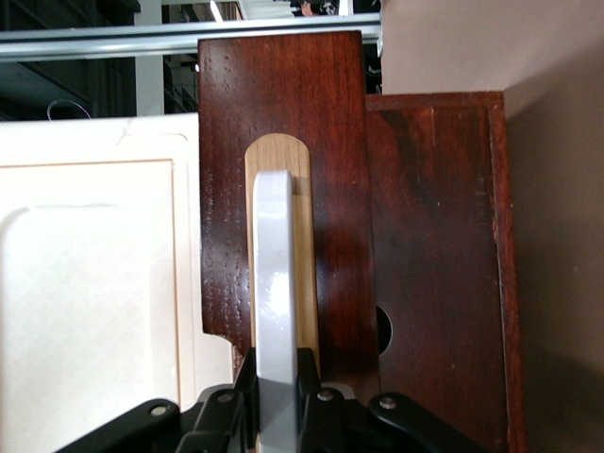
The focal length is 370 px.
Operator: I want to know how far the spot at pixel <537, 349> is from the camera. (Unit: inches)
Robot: about 9.0 in
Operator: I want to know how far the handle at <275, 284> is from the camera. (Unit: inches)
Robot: about 5.2 in
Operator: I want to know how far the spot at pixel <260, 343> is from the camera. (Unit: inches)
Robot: about 5.2 in
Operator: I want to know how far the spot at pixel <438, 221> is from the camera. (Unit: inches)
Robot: about 10.2 in
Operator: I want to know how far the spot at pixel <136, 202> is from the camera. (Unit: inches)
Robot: about 10.7 in
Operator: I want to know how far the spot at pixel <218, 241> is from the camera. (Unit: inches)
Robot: about 6.7 in
